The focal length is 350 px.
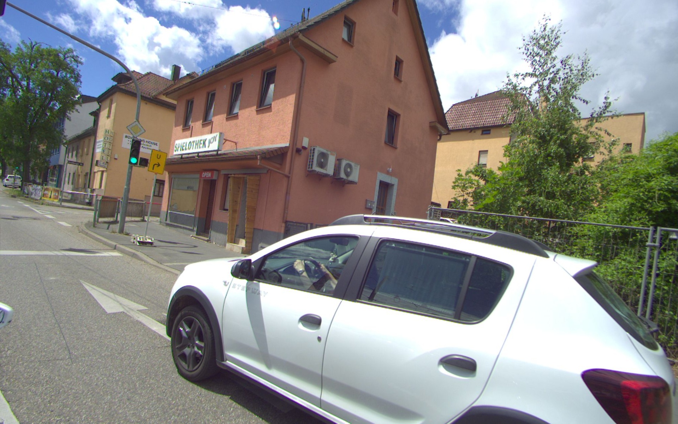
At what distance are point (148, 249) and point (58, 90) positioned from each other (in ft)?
102

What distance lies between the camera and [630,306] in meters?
1.57

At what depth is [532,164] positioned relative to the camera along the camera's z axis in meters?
8.10

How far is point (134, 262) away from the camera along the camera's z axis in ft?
26.5

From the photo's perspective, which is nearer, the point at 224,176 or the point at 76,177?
the point at 224,176

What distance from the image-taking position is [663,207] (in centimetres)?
560

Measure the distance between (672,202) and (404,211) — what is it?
987 cm

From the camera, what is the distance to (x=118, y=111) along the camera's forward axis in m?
25.4

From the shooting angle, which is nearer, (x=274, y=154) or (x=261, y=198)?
(x=274, y=154)

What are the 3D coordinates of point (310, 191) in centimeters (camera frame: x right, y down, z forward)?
(-98, -95, 1136)

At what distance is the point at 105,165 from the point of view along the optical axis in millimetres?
24857

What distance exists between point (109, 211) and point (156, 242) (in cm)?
631

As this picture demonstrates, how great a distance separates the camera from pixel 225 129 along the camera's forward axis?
13.6 metres

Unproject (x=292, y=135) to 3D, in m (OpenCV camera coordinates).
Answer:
(-1.46, -2.52, 10.65)

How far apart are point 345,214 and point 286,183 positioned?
111 inches

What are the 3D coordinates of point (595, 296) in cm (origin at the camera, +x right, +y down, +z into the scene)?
(120, 34, 164)

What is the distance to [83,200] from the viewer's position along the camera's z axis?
2949 cm

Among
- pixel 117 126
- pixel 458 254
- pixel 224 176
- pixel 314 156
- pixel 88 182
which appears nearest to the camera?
pixel 458 254

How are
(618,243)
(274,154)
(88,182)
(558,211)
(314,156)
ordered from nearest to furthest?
(618,243) < (558,211) < (274,154) < (314,156) < (88,182)

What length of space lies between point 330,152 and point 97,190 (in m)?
24.1

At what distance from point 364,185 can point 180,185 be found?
8891 millimetres

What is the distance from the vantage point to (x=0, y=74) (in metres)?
29.2

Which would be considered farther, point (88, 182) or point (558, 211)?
point (88, 182)
